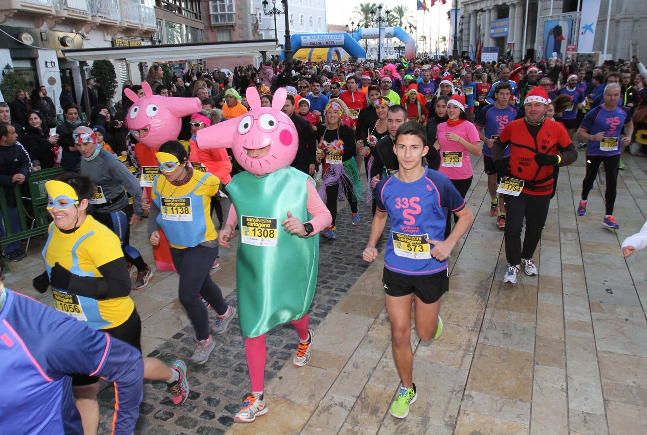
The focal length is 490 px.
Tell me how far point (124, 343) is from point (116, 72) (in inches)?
943

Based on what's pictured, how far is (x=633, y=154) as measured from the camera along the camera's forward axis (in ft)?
42.3

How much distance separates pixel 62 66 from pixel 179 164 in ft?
63.7

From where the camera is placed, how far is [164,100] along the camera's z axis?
5.40 m

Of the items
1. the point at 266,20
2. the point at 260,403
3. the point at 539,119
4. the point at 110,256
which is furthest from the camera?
the point at 266,20

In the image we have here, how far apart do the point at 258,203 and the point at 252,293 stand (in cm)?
66

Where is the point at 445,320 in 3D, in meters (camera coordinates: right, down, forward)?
(1.26, 1.06, 5.05)

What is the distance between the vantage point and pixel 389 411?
373cm

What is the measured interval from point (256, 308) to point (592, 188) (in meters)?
8.64

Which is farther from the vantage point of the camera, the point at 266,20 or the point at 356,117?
the point at 266,20

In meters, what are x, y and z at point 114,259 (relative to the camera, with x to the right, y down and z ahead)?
(-1.33, 0.27, 3.12)

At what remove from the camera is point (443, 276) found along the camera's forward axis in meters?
3.59

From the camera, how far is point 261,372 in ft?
12.0

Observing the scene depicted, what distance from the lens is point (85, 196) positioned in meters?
3.20

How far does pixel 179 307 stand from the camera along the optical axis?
18.3 ft

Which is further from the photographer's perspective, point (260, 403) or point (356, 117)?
point (356, 117)

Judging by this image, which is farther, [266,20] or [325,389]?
[266,20]

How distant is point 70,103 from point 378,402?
7.06 m

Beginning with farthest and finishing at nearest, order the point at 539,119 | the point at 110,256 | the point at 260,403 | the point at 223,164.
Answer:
the point at 223,164 > the point at 539,119 > the point at 260,403 > the point at 110,256

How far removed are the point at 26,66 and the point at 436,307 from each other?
18.9 meters

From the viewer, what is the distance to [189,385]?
414 cm

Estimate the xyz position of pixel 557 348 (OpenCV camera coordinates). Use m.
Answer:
(2.14, 1.19, 4.48)

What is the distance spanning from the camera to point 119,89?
79.9 ft
